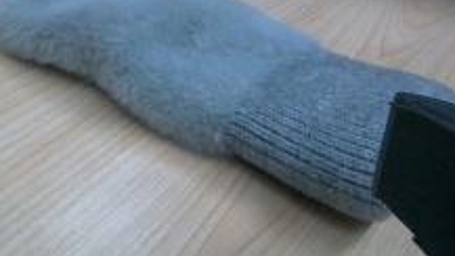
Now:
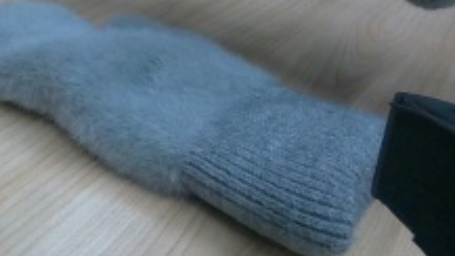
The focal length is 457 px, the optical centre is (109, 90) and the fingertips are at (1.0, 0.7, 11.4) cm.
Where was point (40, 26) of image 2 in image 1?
out of view
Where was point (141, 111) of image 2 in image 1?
[184, 72]
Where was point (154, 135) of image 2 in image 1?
[197, 95]
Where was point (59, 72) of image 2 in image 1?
[102, 32]
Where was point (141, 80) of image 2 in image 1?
[183, 42]
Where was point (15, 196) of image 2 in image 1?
[58, 154]
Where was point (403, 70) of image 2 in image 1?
[453, 40]
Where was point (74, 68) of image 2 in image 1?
[116, 28]
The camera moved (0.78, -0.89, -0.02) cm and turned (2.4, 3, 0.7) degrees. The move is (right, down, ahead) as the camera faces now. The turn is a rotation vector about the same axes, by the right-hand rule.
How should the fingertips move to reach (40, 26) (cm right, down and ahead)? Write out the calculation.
Match in image 1: out of view, so can't triangulate
Depth ≈ 24.3 cm
Right of the camera = (x − centre x) × depth / focal length = (40 − 109) × 24.3 / 457 = -3.7 cm
Down from the camera = (y − centre y) × depth / focal length = (26 − 90) × 24.3 / 457 = -3.4 cm
Offset = (right, down, depth) − fingertips = (-3.7, -3.4, 24.3) − (1.0, 0.7, 11.4) = (-4.7, -4.1, 12.9) cm
Between the fingers? no
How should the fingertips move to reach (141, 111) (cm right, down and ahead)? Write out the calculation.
Match in image 1: (184, 72)
Lens distortion: small
Corrected for the turn = (184, 72) rotated by (-2.4, -3, -0.7) degrees = (159, 90)
Shift in y = 90 − 111 = -21 px
Pixels from centre = 90 − 90 = 0 px
Depth = (focal length × move down − pixels from centre × move ahead) / shift = (457 × (-0.89) − 0 × (-0.02)) / (-21) = (-406.73 − 0) / (-21) = -406.73 / (-21) = 19.4 cm
Right of the camera = (x − centre x) × depth / focal length = (141 − 109) × 19.4 / 457 = 1.4 cm
Down from the camera = (y − centre y) × depth / focal length = (111 − 90) × 19.4 / 457 = 0.9 cm
Offset = (right, down, depth) − fingertips = (1.4, 0.9, 19.4) − (1.0, 0.7, 11.4) = (0.4, 0.2, 8.0) cm
Between the fingers? no
